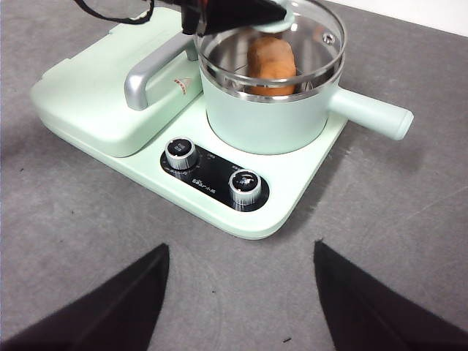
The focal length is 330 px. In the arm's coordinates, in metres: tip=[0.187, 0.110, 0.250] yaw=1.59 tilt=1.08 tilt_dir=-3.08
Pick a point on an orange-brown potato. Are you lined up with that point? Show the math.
Orange-brown potato: pixel (270, 64)
Going straight down, the gripper lands: below the picture
Error right in the picture ≈ 0.025 m
Error up in the picture ≈ 0.258 m
Picture right, in the arm's axes = (cos(yaw), sin(yaw)) = (cos(1.59), sin(1.59)) = (-0.019, 1.000)
Picture up, in the arm's axes = (-sin(yaw), cos(yaw)) = (-1.000, -0.019)
Move = error right * picture right + error up * picture up = 0.025 * (-0.019, 1.000) + 0.258 * (-1.000, -0.019) = (-0.258, 0.020) m
Target = tip + move = (0.187, 0.110) + (-0.258, 0.020) = (-0.071, 0.130) m
Length of the move = sqrt((-0.258)^2 + 0.020^2) = 0.259 m
Lined up (within 0.02 m)? 0.259 >= 0.02, so no
